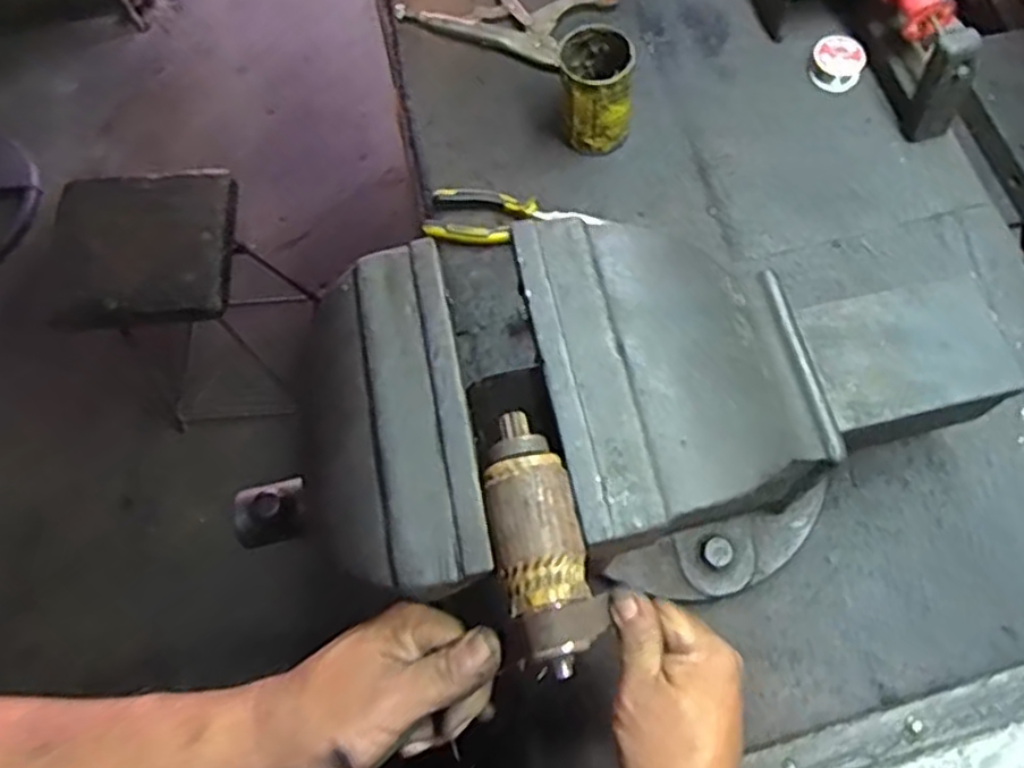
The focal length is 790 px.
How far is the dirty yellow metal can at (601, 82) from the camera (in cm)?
81.2
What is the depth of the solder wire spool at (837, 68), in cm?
88.9
